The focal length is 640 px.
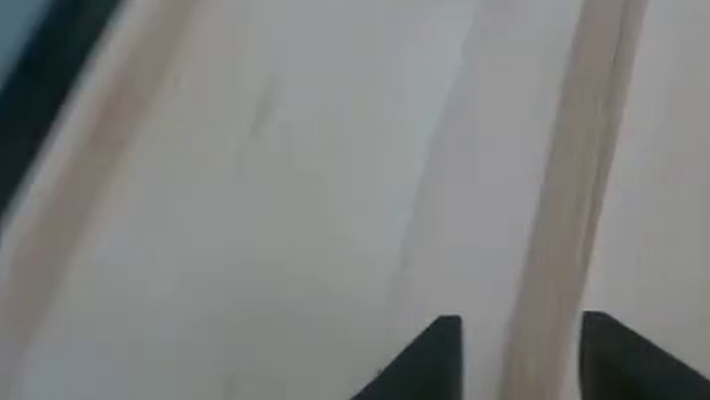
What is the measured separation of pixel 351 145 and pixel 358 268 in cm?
3.2

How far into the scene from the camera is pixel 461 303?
143 millimetres

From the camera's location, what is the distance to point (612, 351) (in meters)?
0.08

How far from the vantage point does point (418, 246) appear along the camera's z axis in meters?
0.15

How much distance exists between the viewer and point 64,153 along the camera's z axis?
179 mm

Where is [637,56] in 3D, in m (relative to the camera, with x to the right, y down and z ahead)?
(0.073, -0.037, 0.158)

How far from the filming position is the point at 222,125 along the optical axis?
0.570 ft

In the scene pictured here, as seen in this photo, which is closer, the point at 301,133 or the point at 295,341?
the point at 295,341

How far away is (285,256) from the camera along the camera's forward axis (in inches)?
6.14

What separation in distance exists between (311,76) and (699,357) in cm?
11.8

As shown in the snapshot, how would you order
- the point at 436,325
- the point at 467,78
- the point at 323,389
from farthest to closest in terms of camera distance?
the point at 467,78 > the point at 323,389 > the point at 436,325

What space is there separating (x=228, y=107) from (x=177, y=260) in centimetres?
4.2

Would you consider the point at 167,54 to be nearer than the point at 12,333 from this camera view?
No

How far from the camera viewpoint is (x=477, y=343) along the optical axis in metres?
0.14

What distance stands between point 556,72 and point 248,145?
0.08m

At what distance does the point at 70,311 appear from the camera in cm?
16.2

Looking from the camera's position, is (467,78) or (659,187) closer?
(659,187)

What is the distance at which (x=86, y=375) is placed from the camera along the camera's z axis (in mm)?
155

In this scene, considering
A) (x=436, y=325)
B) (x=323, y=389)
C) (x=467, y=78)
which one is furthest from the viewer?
(x=467, y=78)

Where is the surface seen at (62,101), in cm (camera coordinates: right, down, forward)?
(-7.7, -2.6, 18.5)

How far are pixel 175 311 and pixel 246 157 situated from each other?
42mm

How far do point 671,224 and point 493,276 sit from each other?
44 mm

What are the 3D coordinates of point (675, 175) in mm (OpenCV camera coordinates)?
(77, -6, 144)
